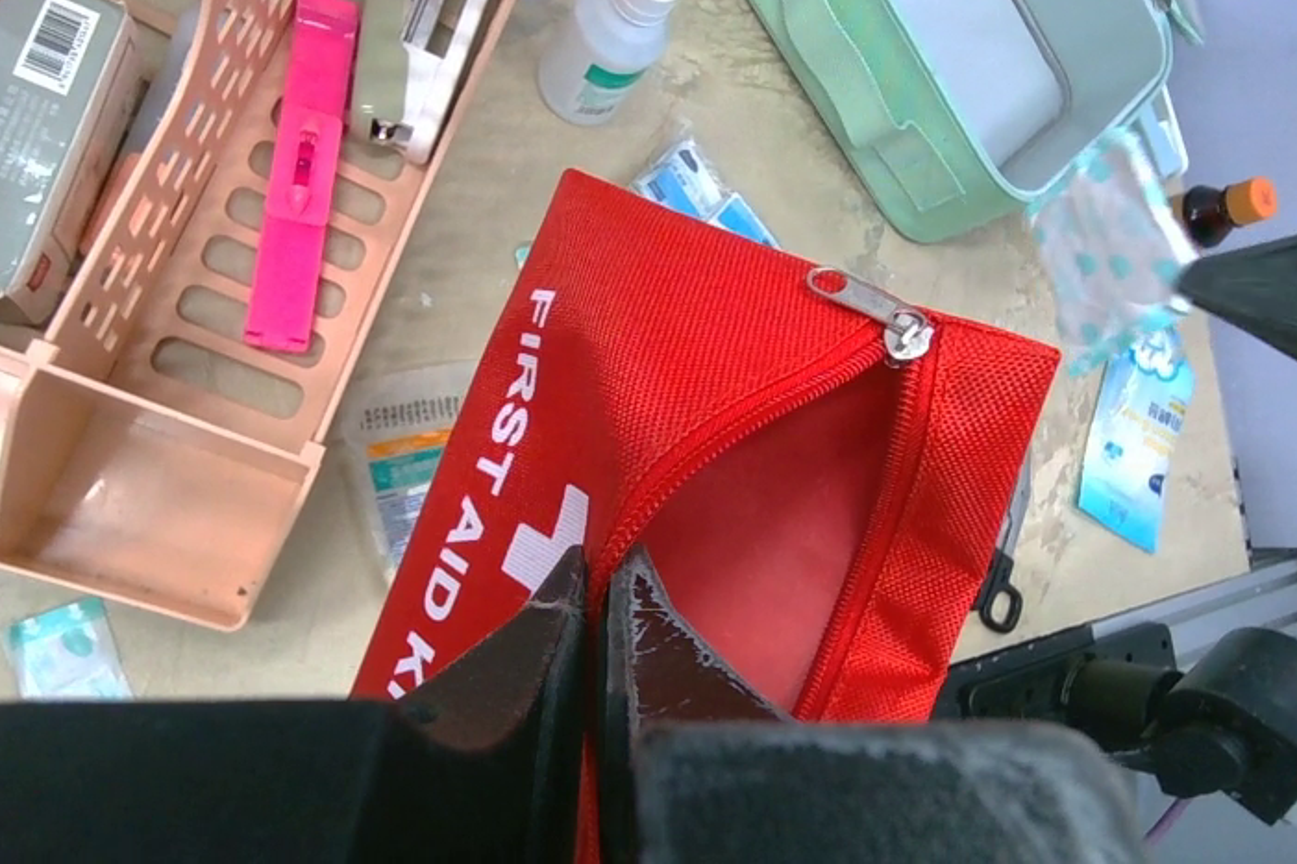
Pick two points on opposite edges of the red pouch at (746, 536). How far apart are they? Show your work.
Physical size: about 12.8 cm
Opposite edges: (455, 429), (963, 617)
Size in the image = sqrt((963 - 455)^2 + (617 - 429)^2) = 542 px
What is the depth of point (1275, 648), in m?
0.412
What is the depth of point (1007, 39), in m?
0.564
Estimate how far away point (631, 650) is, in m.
0.095
